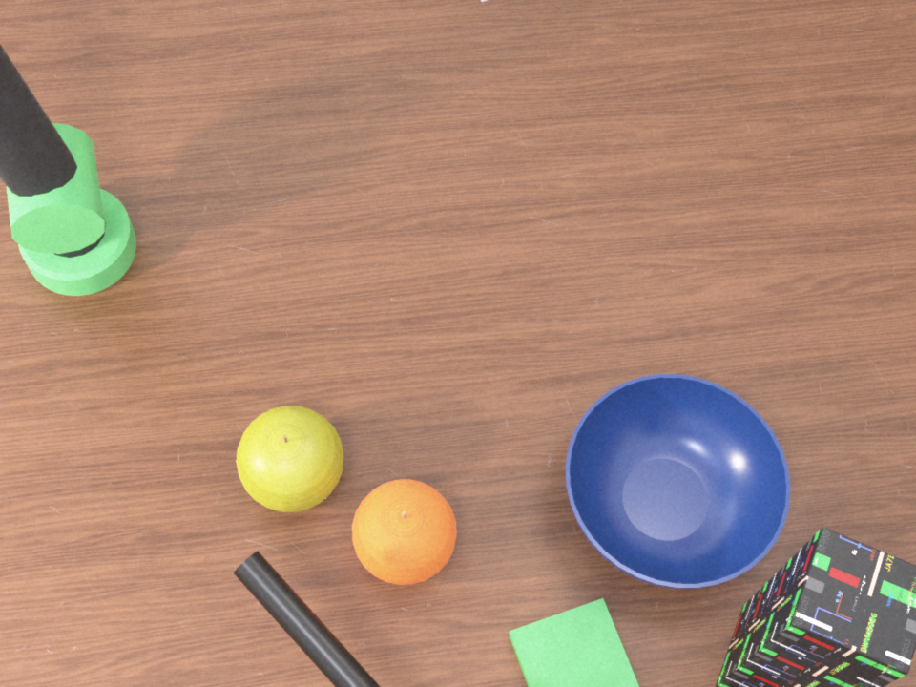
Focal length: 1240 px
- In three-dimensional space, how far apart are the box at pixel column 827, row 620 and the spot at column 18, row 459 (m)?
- 0.623 m
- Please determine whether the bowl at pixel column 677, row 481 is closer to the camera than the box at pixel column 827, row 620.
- no
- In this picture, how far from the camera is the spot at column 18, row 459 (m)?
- 0.981 m
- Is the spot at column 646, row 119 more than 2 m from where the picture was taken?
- no
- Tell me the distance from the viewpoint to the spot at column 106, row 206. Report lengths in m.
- 1.043 m
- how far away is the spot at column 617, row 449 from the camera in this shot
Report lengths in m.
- 0.990 m
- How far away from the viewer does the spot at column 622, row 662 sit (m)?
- 0.919 m
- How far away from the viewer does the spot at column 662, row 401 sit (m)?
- 0.987 m
